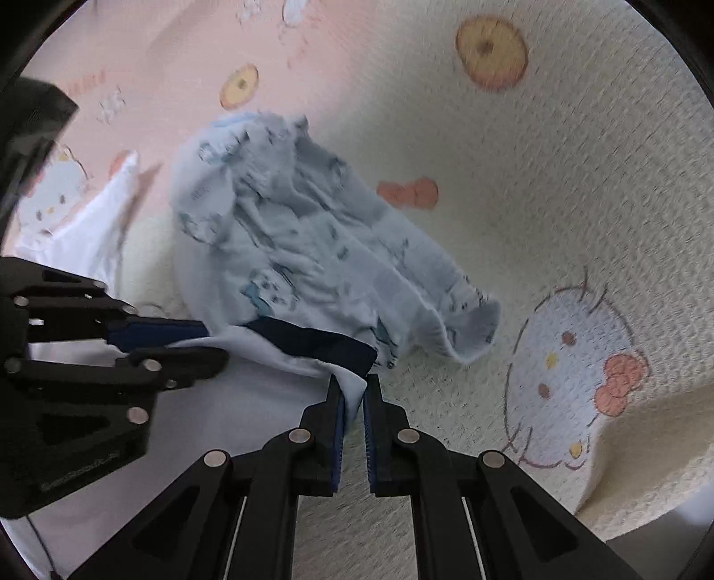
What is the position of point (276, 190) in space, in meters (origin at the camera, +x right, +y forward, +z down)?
(-0.057, 0.177, -0.084)

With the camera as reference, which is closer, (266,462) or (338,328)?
(266,462)

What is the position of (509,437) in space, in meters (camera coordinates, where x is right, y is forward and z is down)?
(0.087, 0.125, 0.073)

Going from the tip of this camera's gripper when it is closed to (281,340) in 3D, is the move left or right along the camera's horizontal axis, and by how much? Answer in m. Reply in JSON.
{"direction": "left", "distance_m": 0.039}

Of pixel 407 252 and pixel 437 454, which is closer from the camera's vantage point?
pixel 437 454

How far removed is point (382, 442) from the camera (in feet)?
0.26

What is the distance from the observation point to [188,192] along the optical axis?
15.7 centimetres

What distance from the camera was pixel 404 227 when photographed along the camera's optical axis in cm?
15.8

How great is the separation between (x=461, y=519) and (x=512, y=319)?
0.14m

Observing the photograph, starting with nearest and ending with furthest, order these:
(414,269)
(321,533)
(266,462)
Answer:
1. (266,462)
2. (321,533)
3. (414,269)

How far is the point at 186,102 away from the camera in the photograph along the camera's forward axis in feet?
0.85

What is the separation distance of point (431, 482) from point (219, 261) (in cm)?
15.9

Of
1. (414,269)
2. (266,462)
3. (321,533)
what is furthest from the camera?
(414,269)

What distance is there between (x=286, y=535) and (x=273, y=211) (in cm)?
17.7

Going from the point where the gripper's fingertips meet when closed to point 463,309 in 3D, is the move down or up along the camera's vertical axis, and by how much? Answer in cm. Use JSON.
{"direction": "up", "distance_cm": 3.6}

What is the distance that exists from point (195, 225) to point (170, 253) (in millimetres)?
56

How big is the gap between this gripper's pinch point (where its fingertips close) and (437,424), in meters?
0.05

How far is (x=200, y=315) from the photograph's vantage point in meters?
0.15

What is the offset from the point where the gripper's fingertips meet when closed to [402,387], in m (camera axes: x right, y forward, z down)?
(0.023, 0.010, 0.005)

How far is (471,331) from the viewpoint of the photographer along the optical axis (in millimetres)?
138

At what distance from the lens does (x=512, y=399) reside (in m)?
0.14

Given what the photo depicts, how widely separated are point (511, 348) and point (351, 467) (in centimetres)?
11.4

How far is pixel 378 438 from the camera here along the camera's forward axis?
0.261 feet

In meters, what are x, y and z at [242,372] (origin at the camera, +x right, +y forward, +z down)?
(-0.061, 0.136, 0.035)

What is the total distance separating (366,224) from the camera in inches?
6.52

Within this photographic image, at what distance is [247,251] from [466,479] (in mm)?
161

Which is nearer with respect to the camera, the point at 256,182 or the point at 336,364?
the point at 336,364
